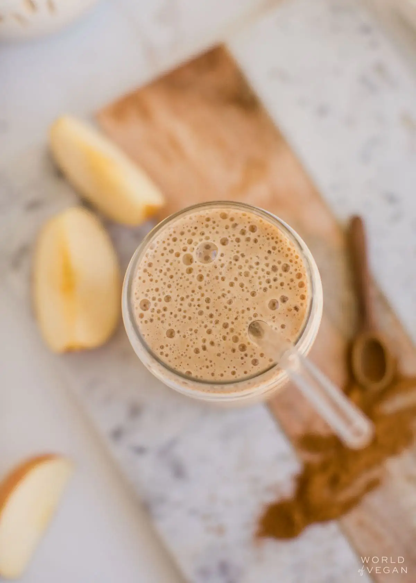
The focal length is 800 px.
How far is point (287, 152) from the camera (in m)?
0.421
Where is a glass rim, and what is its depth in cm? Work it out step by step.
Pixel: (148, 241)
Edge pixels: (127, 331), (295, 232)
Span in pixels = √((295 − 127)² + (331 − 232)²) = 195 px
True span ≈ 8.4 cm
Distance = focal length × true span ÷ span in pixels = 800 × 8.4 ÷ 195 = 34.5 cm
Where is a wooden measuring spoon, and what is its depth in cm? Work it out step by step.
Pixel: (367, 336)
Edge pixels: (355, 216), (375, 390)
Span in pixels = √((375 − 355)² + (390 − 216)²) = 175 px
True span ≈ 8.8 cm
Distance = focal length × true span ÷ span in pixels = 800 × 8.8 ÷ 175 = 40.2 cm
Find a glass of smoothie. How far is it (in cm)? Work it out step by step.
Pixel: (220, 300)
Edge pixels: (166, 383), (274, 217)
Span in pixels = √((274 − 166)² + (383 − 217)²) = 198 px
True span ≈ 8.6 cm
Distance = focal length × true span ÷ span in pixels = 800 × 8.6 ÷ 198 = 34.7 cm
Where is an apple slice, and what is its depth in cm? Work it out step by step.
Pixel: (75, 281)
Edge pixels: (74, 208), (77, 349)
Span in pixels = √((77 − 74)² + (349 − 208)²) = 141 px
True span ≈ 7.1 cm
Distance = focal length × true span ÷ span in pixels = 800 × 7.1 ÷ 141 = 40.3 cm
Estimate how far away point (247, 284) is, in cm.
34.6
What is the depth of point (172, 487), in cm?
40.5
